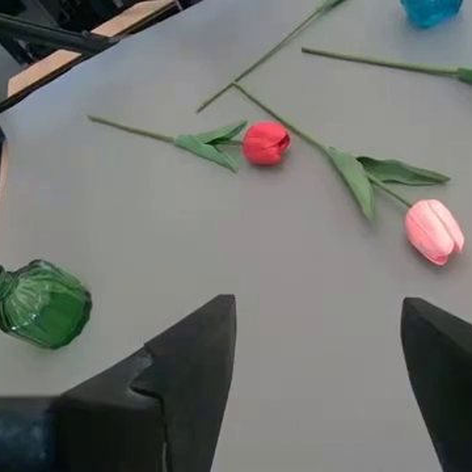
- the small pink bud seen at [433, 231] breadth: 0.033m
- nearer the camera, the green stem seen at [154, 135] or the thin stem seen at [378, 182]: the thin stem
